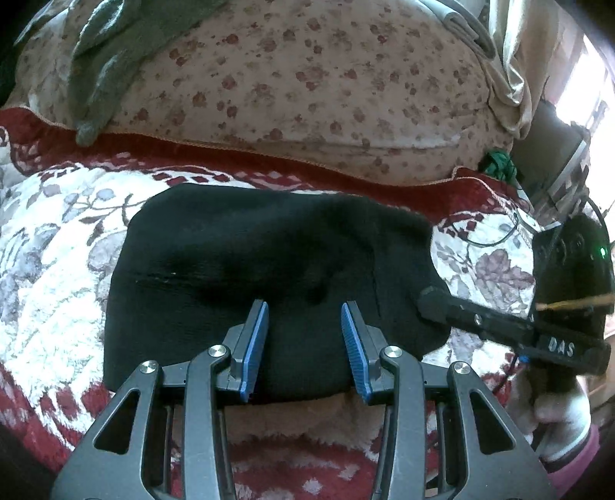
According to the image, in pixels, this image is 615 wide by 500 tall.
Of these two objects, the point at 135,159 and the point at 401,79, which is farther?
the point at 401,79

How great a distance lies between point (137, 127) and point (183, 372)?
44.9 cm

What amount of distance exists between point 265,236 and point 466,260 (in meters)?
0.43

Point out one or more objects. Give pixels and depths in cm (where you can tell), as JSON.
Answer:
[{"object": "black pants", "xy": [245, 276], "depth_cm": 13.3}, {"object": "floral blanket", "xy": [49, 269]}]

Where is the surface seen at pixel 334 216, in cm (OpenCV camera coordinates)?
(2.0, -2.4, 15.8)

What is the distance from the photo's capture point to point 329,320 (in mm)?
134

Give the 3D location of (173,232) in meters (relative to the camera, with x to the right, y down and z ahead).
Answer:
(-0.084, -0.012, 0.135)

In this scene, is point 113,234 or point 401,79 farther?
point 401,79

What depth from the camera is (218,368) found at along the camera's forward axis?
0.234ft

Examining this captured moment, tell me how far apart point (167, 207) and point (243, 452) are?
179 millimetres

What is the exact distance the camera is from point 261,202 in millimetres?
160

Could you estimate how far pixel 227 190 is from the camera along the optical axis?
0.536 feet

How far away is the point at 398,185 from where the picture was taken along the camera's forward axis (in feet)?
1.64

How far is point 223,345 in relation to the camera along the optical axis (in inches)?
3.18

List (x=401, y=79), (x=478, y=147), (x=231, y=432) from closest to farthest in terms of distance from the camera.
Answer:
(x=231, y=432), (x=401, y=79), (x=478, y=147)

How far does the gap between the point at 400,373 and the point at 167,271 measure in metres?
0.13

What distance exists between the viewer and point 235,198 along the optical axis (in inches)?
6.32

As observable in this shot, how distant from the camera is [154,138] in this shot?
1.077 ft
